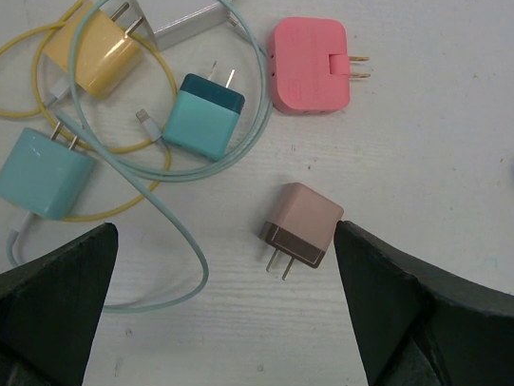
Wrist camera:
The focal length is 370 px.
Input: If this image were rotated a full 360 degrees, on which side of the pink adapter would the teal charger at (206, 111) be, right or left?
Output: left
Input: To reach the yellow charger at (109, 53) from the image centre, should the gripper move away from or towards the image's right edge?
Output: away from
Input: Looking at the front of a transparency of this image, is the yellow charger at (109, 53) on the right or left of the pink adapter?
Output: left
